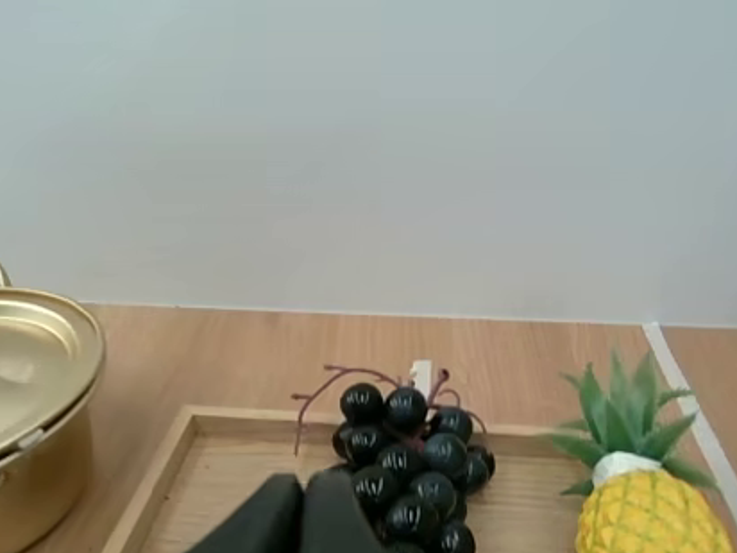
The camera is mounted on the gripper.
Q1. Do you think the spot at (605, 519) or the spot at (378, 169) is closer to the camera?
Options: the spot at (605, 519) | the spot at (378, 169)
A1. the spot at (605, 519)

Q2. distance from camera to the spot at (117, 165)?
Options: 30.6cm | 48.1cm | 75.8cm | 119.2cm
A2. 48.1cm

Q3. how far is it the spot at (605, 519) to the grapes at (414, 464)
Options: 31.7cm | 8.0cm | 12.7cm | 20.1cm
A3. 8.0cm

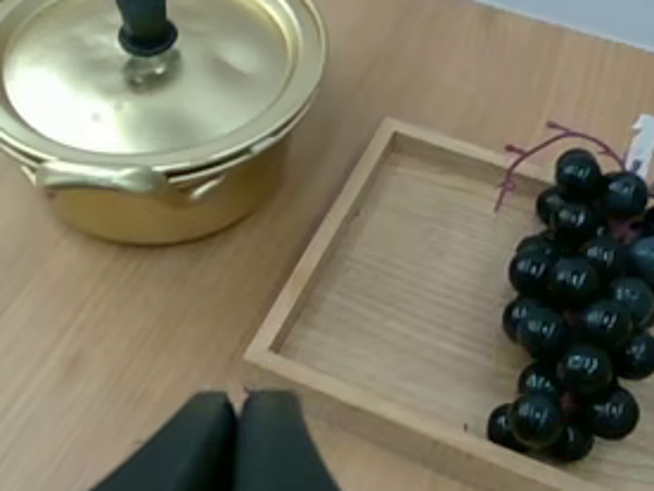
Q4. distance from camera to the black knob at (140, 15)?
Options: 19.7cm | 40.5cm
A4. 40.5cm

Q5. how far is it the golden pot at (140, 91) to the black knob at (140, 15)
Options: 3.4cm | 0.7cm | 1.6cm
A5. 3.4cm

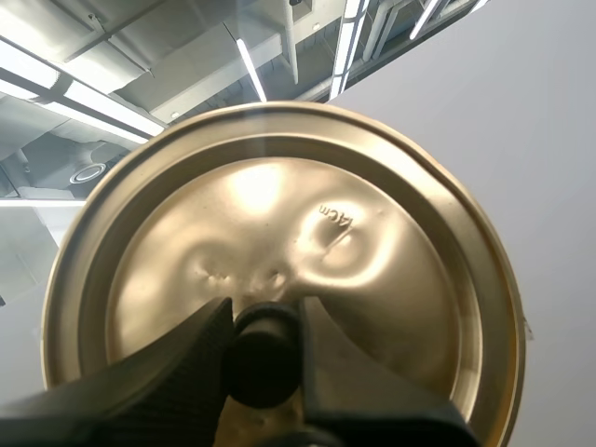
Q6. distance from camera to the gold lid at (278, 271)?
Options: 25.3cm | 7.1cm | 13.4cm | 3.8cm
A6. 13.4cm

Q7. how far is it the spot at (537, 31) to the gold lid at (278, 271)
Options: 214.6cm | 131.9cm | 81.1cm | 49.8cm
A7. 49.8cm

